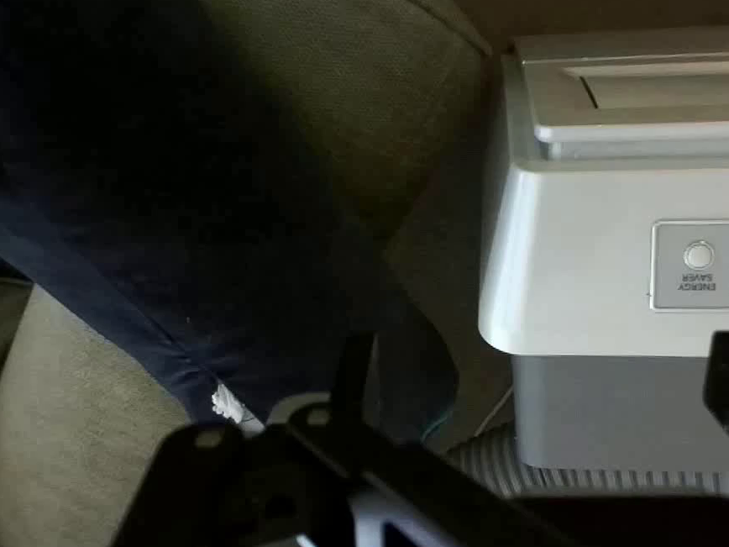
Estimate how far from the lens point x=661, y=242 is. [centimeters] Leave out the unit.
31.3
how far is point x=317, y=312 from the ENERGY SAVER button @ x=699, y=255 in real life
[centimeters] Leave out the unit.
21.8
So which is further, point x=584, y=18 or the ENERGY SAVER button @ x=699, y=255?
point x=584, y=18
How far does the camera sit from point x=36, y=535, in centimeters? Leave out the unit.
66.4
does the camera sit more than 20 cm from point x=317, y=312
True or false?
true
